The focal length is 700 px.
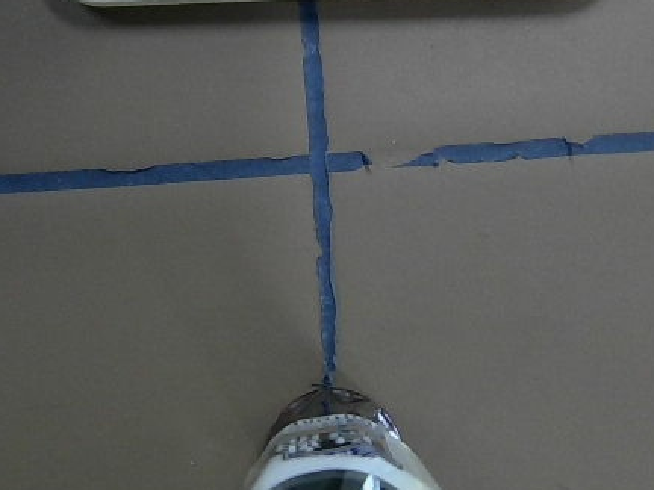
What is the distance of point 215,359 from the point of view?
13.69 inches

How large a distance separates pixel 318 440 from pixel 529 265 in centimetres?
16.7

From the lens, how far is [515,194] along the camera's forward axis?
1.172ft

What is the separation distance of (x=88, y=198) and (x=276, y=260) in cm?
10.3

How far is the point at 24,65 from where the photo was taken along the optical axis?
1.193 feet

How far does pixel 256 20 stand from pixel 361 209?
11.5cm

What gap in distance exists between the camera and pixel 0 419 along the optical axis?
34.4cm

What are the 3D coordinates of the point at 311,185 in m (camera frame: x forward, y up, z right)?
(0.357, 0.031, -0.008)

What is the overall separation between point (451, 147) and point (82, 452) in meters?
0.24

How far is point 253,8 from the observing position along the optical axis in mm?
368

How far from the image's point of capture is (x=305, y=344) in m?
0.35

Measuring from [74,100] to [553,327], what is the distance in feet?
0.89

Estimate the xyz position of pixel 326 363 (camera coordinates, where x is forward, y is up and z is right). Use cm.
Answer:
(34.8, -5.9, -0.1)

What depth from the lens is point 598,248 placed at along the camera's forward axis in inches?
13.97

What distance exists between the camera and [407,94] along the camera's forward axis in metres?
0.36

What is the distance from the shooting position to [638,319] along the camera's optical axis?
35.1cm

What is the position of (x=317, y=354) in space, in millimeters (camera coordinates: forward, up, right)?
(348, -54, -5)

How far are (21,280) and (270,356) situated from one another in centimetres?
13.3
